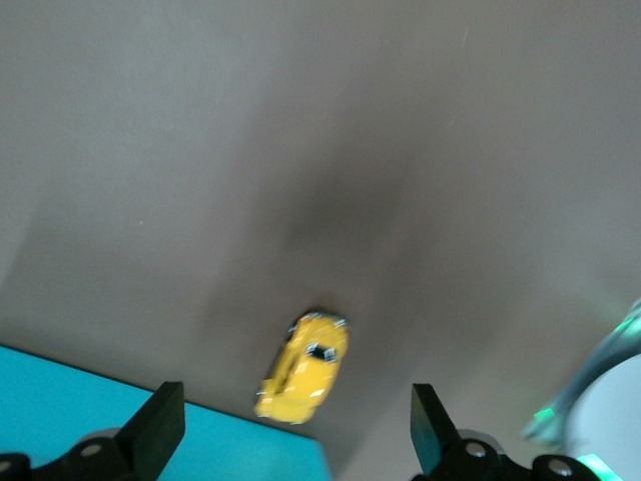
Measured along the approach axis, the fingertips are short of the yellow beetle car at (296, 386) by 13 centimeters.
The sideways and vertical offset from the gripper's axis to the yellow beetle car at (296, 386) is 1 centimeter left and 6 centimeters down.
